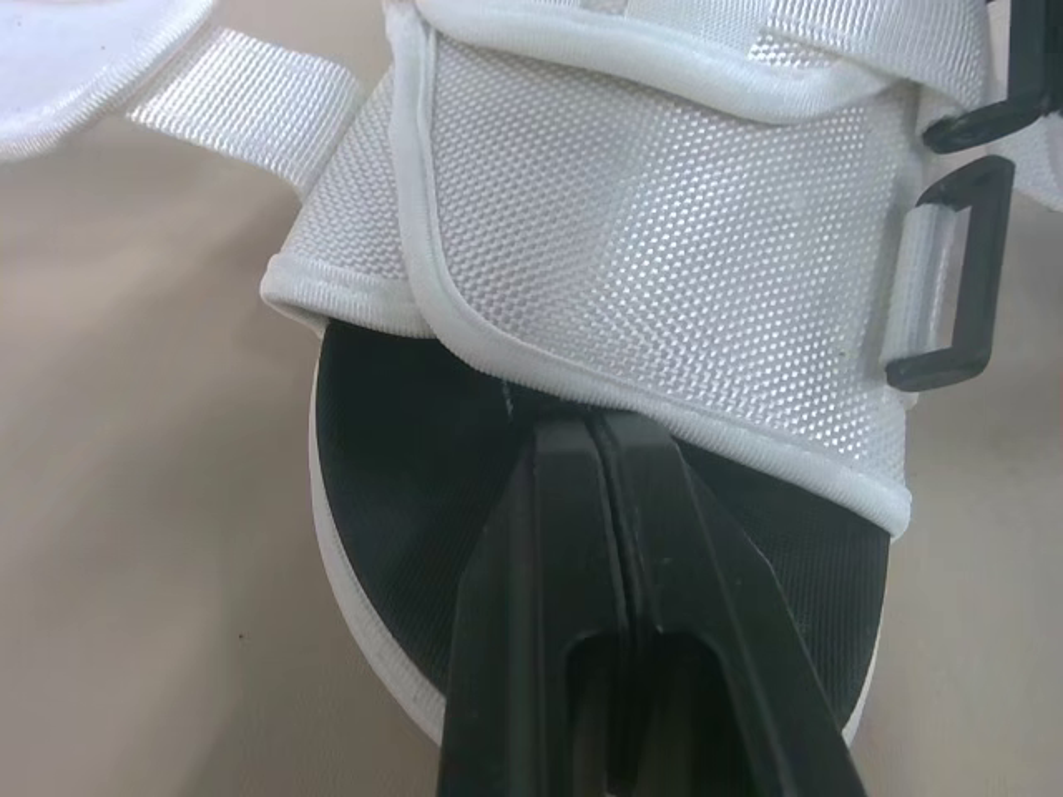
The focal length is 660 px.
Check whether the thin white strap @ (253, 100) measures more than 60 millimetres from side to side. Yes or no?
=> no
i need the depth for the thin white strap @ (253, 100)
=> 11.9 centimetres
